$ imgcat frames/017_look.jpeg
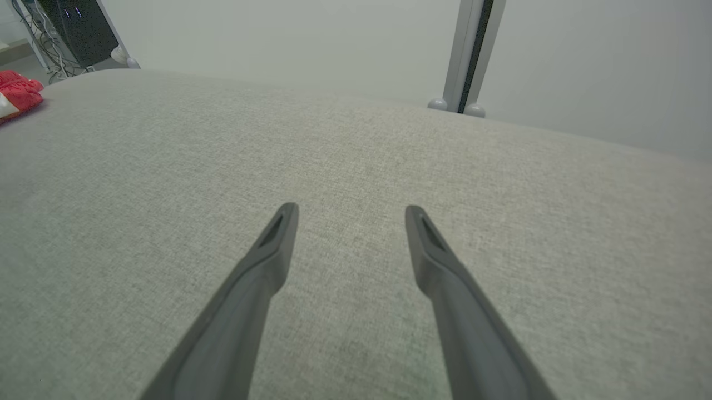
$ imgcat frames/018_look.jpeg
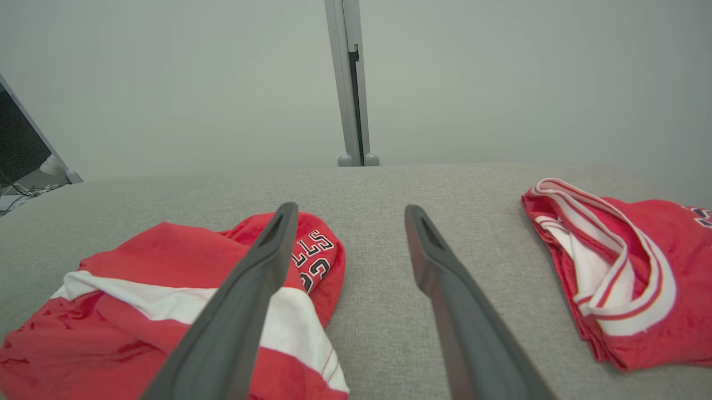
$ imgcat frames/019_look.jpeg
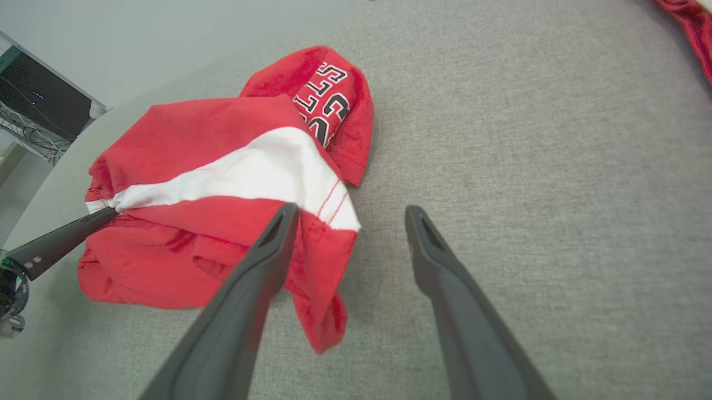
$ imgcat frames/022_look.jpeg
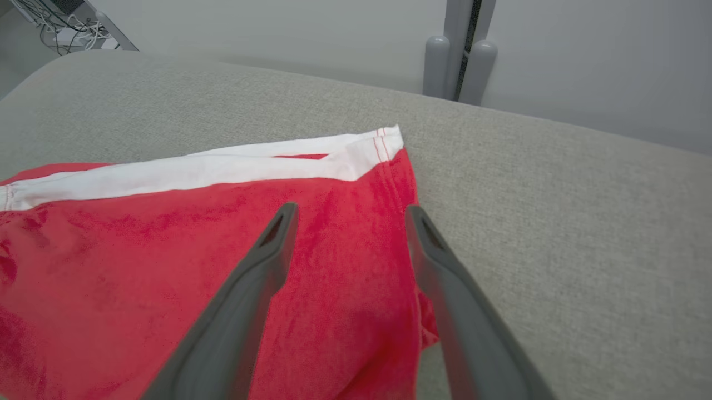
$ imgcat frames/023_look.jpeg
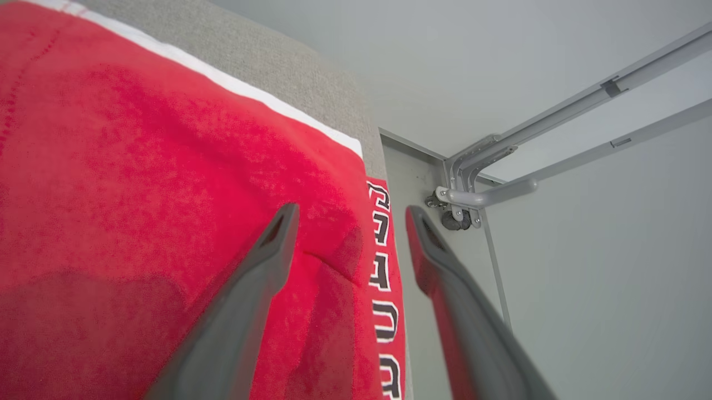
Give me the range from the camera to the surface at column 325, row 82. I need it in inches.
Depth: 10.5 inches.
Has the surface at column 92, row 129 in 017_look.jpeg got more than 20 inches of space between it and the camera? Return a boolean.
False
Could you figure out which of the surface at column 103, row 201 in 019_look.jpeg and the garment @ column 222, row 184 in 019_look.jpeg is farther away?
The surface at column 103, row 201 in 019_look.jpeg.
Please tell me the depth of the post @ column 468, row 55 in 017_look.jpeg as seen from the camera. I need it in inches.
Around 18.9 inches.
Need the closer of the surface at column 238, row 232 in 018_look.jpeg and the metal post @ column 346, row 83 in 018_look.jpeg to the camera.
I'd say the surface at column 238, row 232 in 018_look.jpeg.
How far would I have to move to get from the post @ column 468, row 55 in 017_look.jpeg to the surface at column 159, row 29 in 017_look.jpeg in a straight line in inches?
Just about 32.0 inches.
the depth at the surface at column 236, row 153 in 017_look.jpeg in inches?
It's roughly 8.4 inches from the lens.
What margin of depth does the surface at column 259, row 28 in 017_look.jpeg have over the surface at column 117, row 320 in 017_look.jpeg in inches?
Just about 19.0 inches.
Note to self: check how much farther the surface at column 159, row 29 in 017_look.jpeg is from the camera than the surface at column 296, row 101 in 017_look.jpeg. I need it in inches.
Looks like 17.1 inches.
